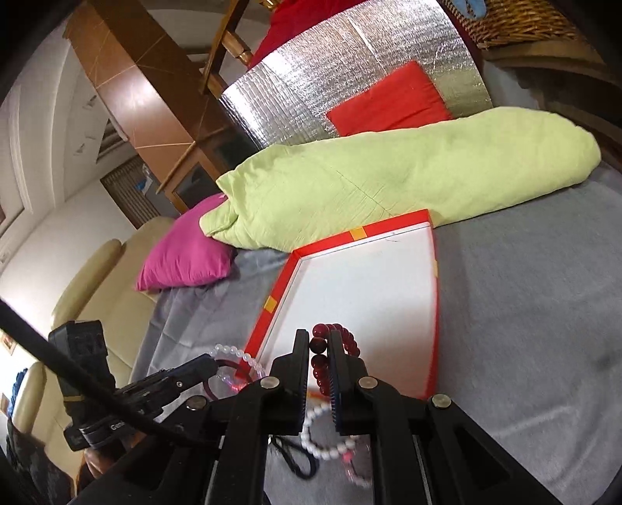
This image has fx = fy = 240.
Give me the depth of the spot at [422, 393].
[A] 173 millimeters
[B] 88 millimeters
[A]
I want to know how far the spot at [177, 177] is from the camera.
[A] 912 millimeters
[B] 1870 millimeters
[A]
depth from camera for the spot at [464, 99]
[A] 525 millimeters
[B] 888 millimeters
[A]
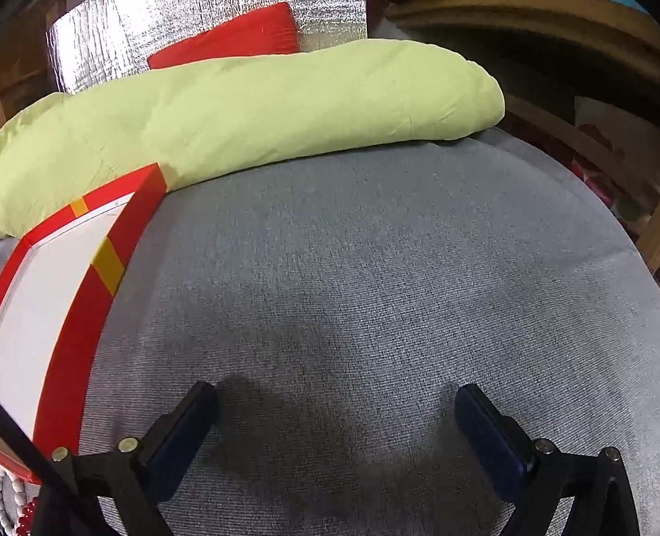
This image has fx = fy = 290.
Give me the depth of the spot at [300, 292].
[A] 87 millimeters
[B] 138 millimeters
[B]
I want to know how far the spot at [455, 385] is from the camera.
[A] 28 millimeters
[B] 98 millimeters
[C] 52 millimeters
[B]
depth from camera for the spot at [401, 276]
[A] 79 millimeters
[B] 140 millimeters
[B]
